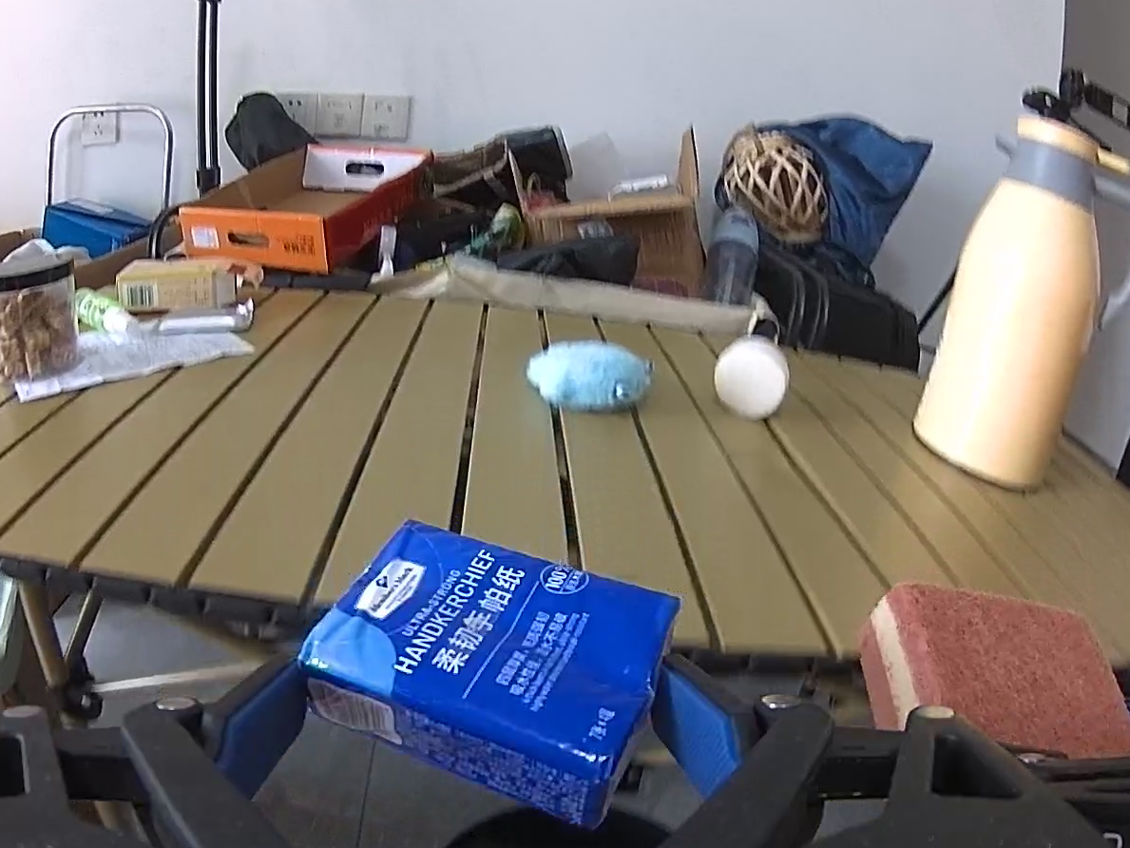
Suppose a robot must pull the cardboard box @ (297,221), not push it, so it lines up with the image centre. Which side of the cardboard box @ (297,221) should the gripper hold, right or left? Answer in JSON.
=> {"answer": "right"}
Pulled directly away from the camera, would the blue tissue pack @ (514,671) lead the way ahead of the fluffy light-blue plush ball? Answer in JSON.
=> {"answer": "no"}
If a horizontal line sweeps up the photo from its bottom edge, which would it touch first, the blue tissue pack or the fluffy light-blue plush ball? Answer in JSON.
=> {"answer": "the blue tissue pack"}
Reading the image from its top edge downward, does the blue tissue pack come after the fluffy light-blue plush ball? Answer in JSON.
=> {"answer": "yes"}
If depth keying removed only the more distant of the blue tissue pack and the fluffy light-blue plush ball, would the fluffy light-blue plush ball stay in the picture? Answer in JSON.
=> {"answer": "no"}
